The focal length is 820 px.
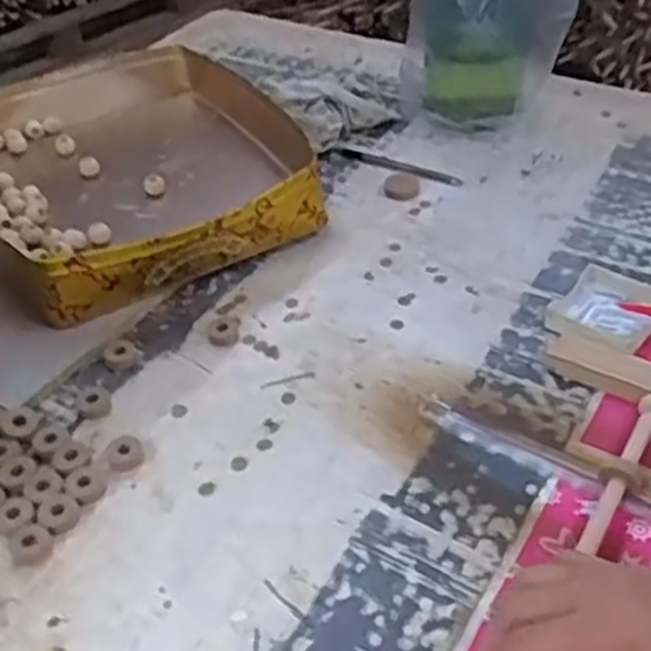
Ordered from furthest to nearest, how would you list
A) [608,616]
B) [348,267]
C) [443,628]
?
1. [348,267]
2. [443,628]
3. [608,616]

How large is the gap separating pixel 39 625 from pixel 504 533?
11.04 inches

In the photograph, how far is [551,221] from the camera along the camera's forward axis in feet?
2.443

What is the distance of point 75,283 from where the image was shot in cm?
64.8

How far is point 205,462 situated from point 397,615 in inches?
6.74

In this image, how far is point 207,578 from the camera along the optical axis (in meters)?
0.507

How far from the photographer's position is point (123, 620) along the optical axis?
1.605 feet

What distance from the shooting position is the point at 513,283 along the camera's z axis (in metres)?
0.692

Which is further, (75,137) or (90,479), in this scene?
(75,137)

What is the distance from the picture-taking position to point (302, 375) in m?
0.629

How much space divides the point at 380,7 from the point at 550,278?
36.18 inches

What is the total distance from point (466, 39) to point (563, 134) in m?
0.142

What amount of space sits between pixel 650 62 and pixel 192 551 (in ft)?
4.301

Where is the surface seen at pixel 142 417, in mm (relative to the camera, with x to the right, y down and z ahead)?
(-132, 66, 601)

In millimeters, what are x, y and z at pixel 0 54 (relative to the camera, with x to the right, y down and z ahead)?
(-997, -831, 2515)

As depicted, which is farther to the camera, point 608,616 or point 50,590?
point 50,590

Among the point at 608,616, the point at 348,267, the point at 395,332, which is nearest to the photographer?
the point at 608,616

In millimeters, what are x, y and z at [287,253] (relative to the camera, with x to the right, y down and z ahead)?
(-34, -65, 746)

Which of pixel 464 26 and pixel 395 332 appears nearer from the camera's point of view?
pixel 395 332

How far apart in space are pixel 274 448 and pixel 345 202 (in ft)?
1.027

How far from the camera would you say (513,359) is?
2.052ft

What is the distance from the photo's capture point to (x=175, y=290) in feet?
2.343

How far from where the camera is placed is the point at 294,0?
1.559 metres
